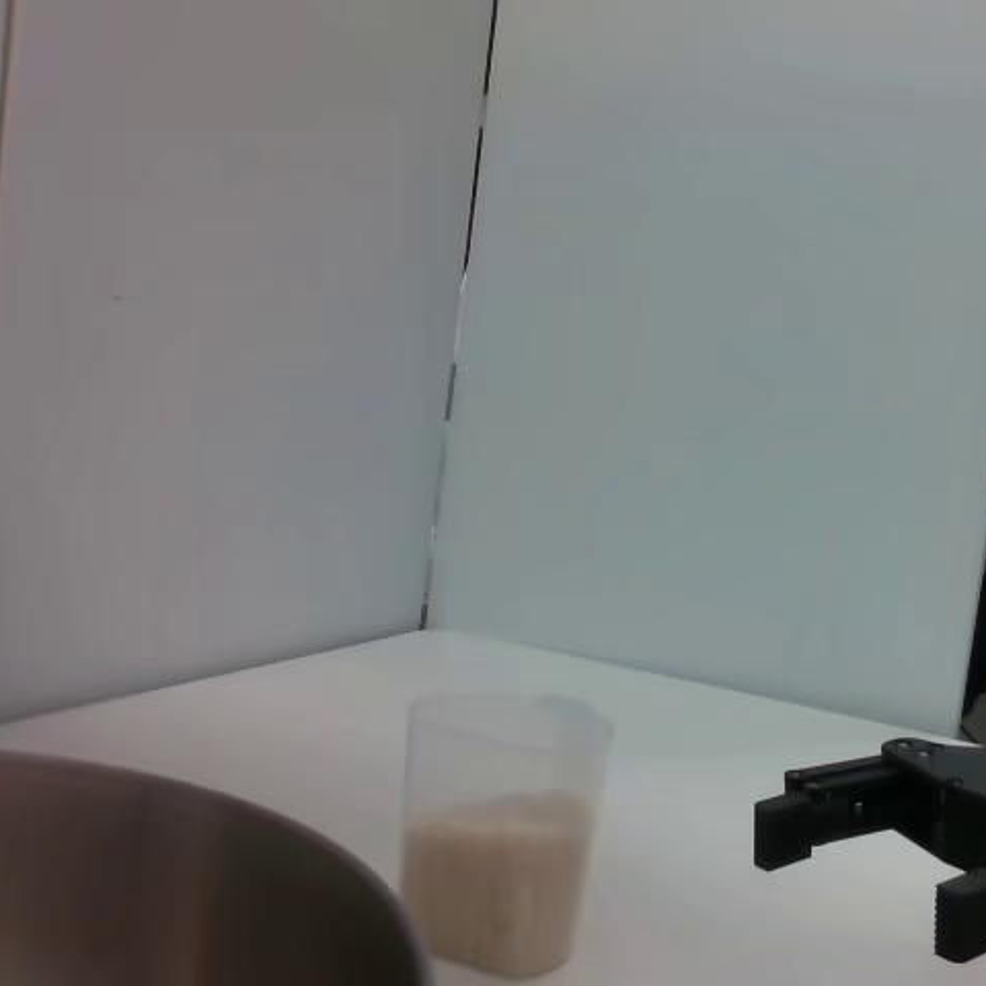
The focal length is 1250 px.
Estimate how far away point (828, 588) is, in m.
0.800
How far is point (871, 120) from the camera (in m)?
0.787
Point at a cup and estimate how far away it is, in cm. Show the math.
Pixel: (502, 769)
Edge pixels: (406, 829), (591, 840)
Size in the image = √((591 - 406)² + (840 - 829)²) = 185 px
Real size ≈ 5.7 cm
Depth = focal length × real size / size in the image = 1250 × 5.7 / 185 = 38.5 cm
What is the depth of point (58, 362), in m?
0.594
